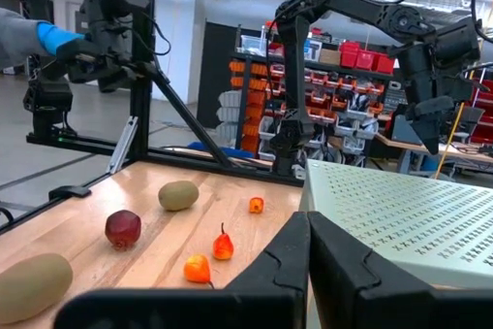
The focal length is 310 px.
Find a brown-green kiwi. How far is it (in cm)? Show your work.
Location: (31, 285)
Endpoints: (12, 266), (41, 312)
Size in the image = sqrt((41 - 12)**2 + (312 - 266)**2) = 54 px
Real size ~ 4.9 cm
Depth = focal length * real size / size in the image = 310 * 4.9 / 54 = 28.1 cm
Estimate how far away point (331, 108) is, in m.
2.41
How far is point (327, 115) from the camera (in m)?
2.43
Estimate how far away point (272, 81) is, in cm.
251.6
